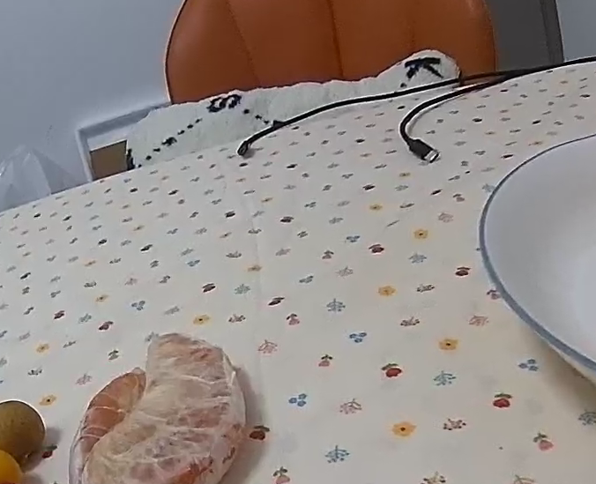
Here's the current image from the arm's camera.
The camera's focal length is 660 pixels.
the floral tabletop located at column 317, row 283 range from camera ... 315 mm.
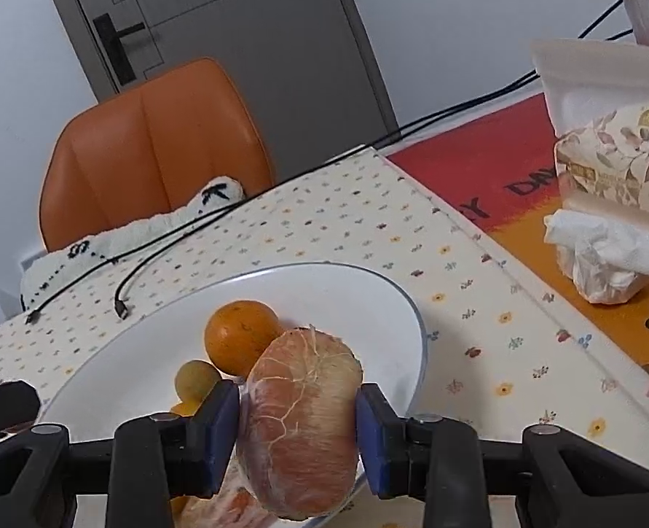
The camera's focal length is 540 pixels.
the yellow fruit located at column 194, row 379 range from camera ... 269 mm.
